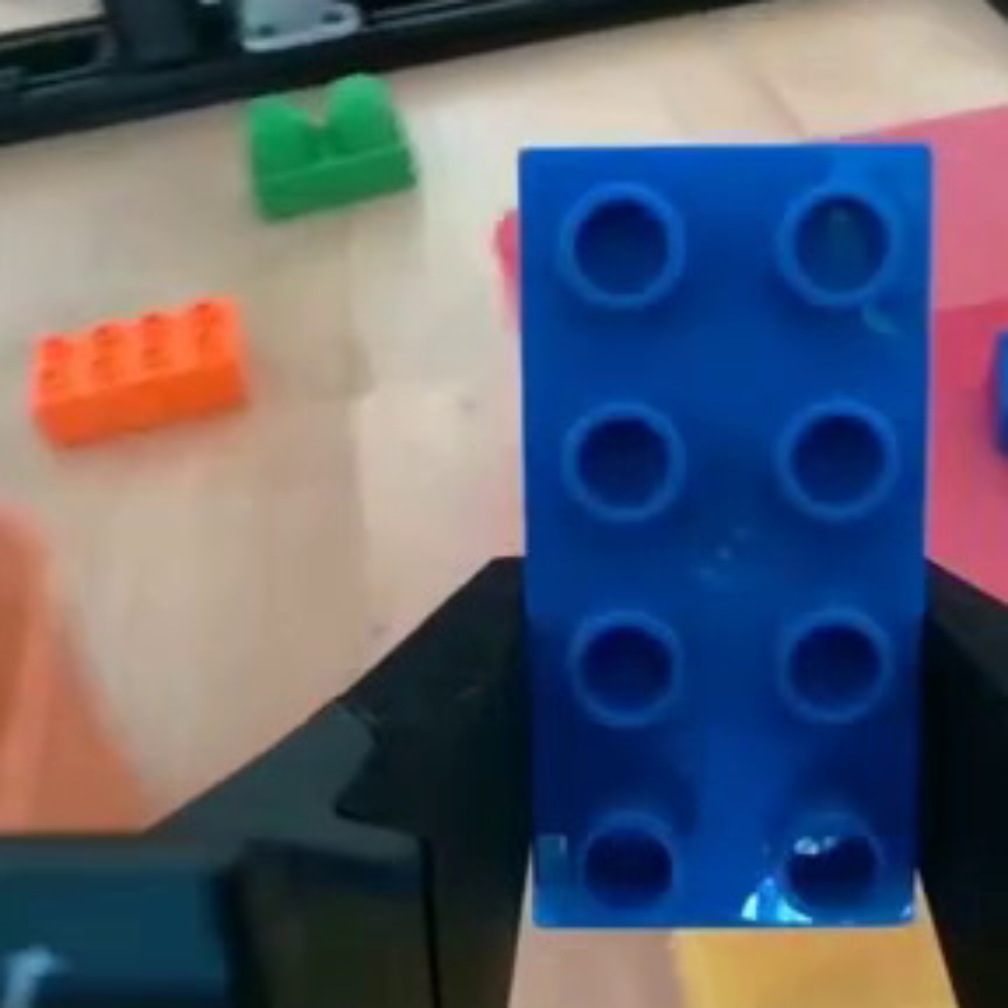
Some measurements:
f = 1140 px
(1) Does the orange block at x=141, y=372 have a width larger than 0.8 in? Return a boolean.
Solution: true
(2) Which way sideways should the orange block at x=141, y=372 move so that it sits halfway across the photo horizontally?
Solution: right
